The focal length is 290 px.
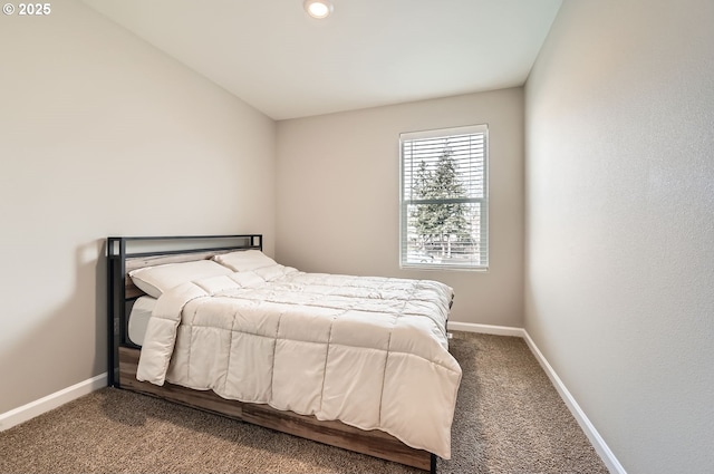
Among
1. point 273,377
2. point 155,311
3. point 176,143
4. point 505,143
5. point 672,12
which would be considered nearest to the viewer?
point 672,12

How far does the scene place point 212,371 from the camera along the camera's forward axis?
5.40 ft

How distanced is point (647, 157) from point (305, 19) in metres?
2.15

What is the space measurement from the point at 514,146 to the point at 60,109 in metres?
3.73

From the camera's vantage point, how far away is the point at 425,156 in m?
3.34

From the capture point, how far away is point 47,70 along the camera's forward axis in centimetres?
175

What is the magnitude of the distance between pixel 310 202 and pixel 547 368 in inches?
117

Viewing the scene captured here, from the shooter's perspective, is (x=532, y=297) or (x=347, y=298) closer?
(x=347, y=298)

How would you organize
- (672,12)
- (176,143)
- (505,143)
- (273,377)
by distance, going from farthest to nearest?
(505,143)
(176,143)
(273,377)
(672,12)

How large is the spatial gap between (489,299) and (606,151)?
2.05m

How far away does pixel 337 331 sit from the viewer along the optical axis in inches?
57.3

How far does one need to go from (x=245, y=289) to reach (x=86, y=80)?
177 centimetres

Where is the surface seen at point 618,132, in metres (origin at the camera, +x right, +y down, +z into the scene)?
(1.18, -0.47, 1.29)

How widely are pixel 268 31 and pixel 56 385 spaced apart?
279 cm

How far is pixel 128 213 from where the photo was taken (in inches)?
85.7

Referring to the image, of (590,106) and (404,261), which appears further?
(404,261)

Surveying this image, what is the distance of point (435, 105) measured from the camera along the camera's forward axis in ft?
10.6

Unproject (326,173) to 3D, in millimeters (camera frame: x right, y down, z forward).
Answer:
(-394, -817, 3684)

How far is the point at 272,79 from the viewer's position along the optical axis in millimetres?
2848

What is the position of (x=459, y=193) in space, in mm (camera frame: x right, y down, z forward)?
(1151, -490, 3230)

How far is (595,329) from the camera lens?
1494 millimetres

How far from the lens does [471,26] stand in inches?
83.1
